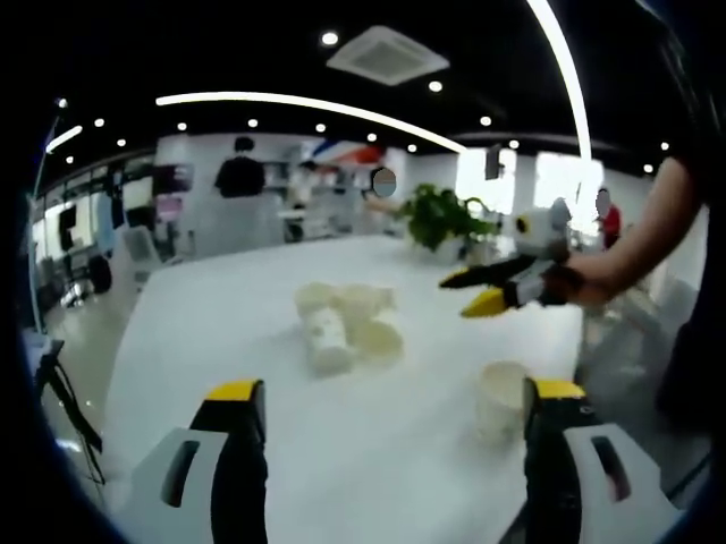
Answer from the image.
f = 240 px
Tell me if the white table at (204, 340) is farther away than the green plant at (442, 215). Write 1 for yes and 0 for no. 0
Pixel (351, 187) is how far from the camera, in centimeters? 446.5 centimeters
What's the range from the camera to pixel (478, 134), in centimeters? 417.3 centimeters
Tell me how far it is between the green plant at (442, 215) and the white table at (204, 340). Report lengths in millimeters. 774 millimeters
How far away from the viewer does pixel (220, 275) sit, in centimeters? 66.0 centimeters
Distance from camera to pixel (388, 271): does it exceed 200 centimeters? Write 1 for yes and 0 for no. 0
